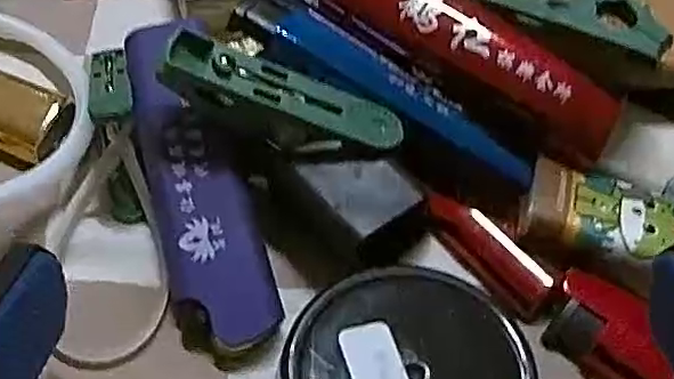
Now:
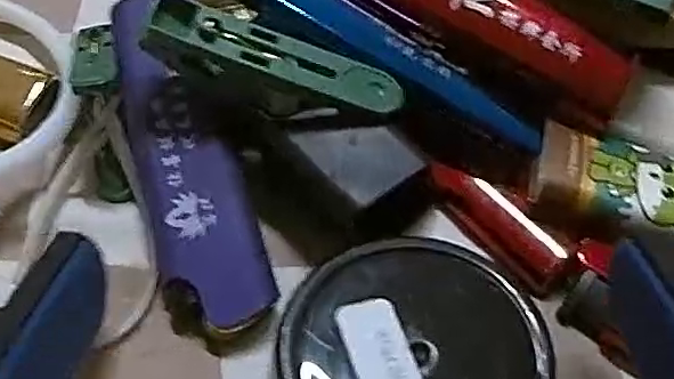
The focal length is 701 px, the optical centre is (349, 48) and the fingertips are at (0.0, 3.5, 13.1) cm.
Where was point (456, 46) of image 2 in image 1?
[454, 83]
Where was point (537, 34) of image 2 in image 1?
[532, 75]
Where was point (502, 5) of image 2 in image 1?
[499, 45]
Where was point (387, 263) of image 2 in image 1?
[384, 290]
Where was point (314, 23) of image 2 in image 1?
[320, 60]
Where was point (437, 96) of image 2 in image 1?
[435, 132]
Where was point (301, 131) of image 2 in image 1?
[307, 164]
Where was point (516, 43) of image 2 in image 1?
[511, 83]
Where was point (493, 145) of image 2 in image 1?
[487, 179]
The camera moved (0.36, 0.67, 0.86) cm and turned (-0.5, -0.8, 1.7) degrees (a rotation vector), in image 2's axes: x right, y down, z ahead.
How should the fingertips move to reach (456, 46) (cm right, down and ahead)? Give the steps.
In image 1: (454, 83)
Lens distortion: small
Corrected for the turn = (454, 83) rotated by (0.5, 0.8, -1.7) degrees = (465, 74)
Parallax in y = 74 − 46 = 28 px
Pixels from centre = 74 − 48 = 26 px
Depth = (focal length × move down − pixels from centre × move ahead) / parallax = (701 × 0.67 − 26 × 0.86) / 28 = (469.67 − 22.36) / 28 = 447.31 / 28 = 16.0 cm
Right of the camera = (x − centre x) × depth / focal length = (456 − 349) × 16.0 / 701 = 2.4 cm
Down from the camera = (y − centre y) × depth / focal length = (46 − 48) × 16.0 / 701 = 0.0 cm
Offset = (right, down, depth) − fingertips = (2.4, 0.0, 16.0) − (0.0, 3.5, 13.1) = (2.4, -3.5, 2.9) cm
Would closing now pinch that exact spot? no
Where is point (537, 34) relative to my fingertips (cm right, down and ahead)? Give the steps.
In image 1: (532, 75)
Lens distortion: small
Corrected for the turn = (532, 75) rotated by (0.5, 0.8, -1.7) degrees = (543, 63)
Parallax in y = 63 − 34 = 29 px
Pixels from centre = 63 − 48 = 15 px
Depth = (focal length × move down − pixels from centre × move ahead) / parallax = (701 × 0.67 − 15 × 0.86) / 29 = (469.67 − 12.9) / 29 = 456.77 / 29 = 15.8 cm
Right of the camera = (x − centre x) × depth / focal length = (537 − 349) × 15.8 / 701 = 4.2 cm
Down from the camera = (y − centre y) × depth / focal length = (34 − 48) × 15.8 / 701 = -0.3 cm
Offset = (right, down, depth) − fingertips = (4.2, -0.3, 15.8) − (0.0, 3.5, 13.1) = (4.2, -3.8, 2.7) cm
Would closing now pinch that exact spot? no
